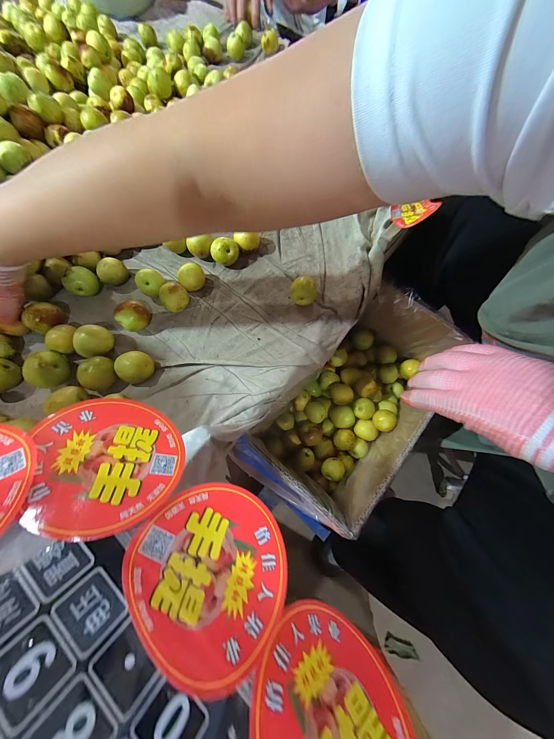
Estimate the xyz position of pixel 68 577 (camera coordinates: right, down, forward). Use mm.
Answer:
(-81, 81, 100)

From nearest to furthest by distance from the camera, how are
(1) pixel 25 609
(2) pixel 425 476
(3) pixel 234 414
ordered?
(1) pixel 25 609 → (3) pixel 234 414 → (2) pixel 425 476

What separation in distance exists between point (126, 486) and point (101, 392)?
24.4 cm

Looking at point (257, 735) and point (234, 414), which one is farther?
point (234, 414)

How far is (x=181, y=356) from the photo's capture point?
0.344 metres

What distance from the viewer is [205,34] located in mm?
559

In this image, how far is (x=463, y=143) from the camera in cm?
13.7

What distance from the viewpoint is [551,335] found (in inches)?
7.70

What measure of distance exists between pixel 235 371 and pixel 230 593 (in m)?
0.243

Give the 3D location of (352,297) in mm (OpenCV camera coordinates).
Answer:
(110, -105, 374)

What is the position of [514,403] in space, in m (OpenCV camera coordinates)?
(0.169, 0.025, 0.182)

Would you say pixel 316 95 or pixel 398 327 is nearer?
pixel 316 95

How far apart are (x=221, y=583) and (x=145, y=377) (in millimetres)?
257

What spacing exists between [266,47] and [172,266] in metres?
0.594

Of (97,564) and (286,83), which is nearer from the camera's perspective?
(97,564)

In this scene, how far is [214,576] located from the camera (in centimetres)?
12.2

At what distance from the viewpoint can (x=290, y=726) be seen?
98mm

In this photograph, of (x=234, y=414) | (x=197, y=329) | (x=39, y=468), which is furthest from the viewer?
(x=197, y=329)

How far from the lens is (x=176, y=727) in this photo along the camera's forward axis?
0.284 feet

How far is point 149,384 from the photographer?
1.073 feet

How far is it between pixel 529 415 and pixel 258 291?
32.5 cm

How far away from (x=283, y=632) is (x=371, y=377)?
43.0cm

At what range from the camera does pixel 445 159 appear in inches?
5.69
